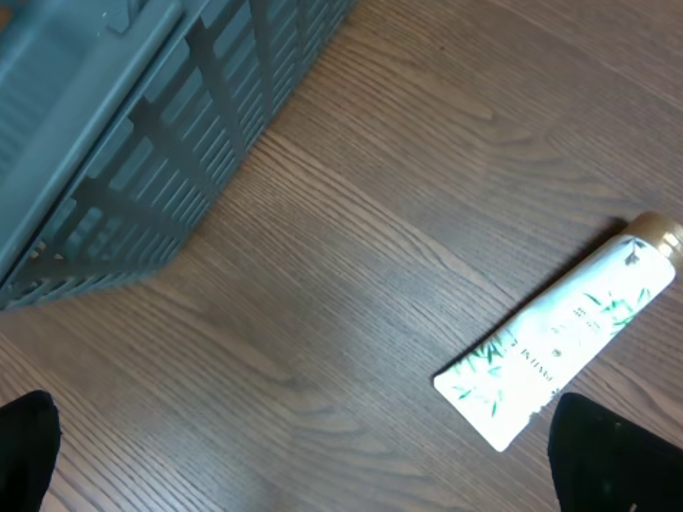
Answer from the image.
Sideways adjustment for the gray basket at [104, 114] in inches? Spell it out.
left two inches
how much further forward from the jaw tips to the gold cap
(in inches) Spell it out.
ten inches
Lateral shift needed to align the end effector with the gold cap in inches? Spell it out.
right eleven inches
